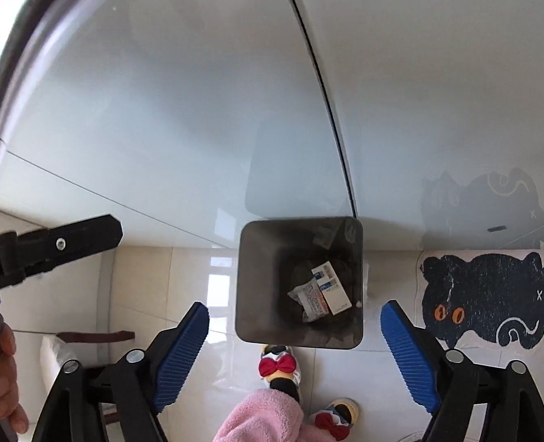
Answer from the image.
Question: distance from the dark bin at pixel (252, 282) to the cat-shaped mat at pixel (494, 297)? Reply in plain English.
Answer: The dark bin at pixel (252, 282) and the cat-shaped mat at pixel (494, 297) are 26.9 inches apart.

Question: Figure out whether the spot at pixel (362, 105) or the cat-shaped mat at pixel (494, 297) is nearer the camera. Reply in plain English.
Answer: Of the cat-shaped mat at pixel (494, 297) and the spot at pixel (362, 105), the lower depth value goes to the spot at pixel (362, 105).

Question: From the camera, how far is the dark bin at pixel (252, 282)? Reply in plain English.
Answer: The camera is separated from the dark bin at pixel (252, 282) by 16.8 inches.

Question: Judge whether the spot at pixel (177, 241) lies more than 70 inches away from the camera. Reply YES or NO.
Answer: NO

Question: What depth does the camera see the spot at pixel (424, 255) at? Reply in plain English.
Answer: The spot at pixel (424, 255) lies at roughly 24.2 inches from the camera.

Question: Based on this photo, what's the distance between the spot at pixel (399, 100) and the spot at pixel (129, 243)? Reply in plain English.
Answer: The vector from the spot at pixel (399, 100) to the spot at pixel (129, 243) has a length of 41.0 inches.

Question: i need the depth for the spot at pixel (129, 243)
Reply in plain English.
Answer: From the viewpoint of this photo, the spot at pixel (129, 243) is 36.1 inches away.

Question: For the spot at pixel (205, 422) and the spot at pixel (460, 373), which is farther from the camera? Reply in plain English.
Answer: Ranking the spot at pixel (205, 422) and the spot at pixel (460, 373) by depth, the farther comes out as the spot at pixel (205, 422).

